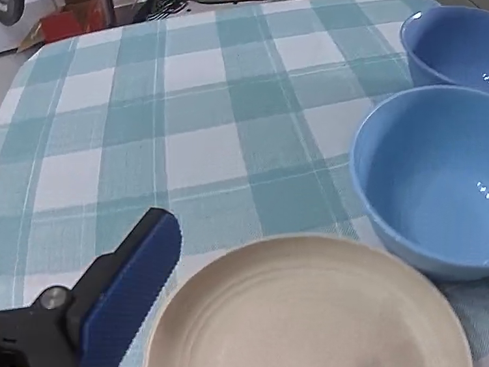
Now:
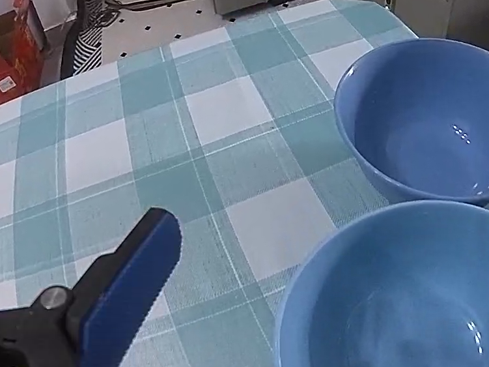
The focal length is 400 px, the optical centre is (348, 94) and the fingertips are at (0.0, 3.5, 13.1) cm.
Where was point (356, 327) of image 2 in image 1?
[400, 191]
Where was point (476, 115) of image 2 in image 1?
out of view
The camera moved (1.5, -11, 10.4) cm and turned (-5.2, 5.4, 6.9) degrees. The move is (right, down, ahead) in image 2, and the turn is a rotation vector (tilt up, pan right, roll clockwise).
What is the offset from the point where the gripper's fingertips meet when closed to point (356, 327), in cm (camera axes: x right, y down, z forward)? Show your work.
Match in image 1: (400, 191)
Lens distortion: too large to triangulate
Depth by eye ~ 23.8 cm
Right of the camera ~ 0.5 cm
Down from the camera ~ 15.8 cm
From the fingertips = (right, down, depth) - fingertips = (0.5, 15.8, 23.8) - (0.0, 3.5, 13.1) = (0.5, 12.3, 10.7) cm
Would the fingertips close on that exact spot? no
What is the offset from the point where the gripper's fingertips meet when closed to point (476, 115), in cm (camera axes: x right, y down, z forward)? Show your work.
Match in image 1: out of view, so can't triangulate
Depth by eye ~ 35.5 cm
Right of the camera ~ 11.8 cm
Down from the camera ~ 2.0 cm
From the fingertips = (right, down, depth) - fingertips = (11.8, 2.0, 35.5) - (0.0, 3.5, 13.1) = (11.8, -1.5, 22.4) cm
Would the fingertips close on that exact spot? no
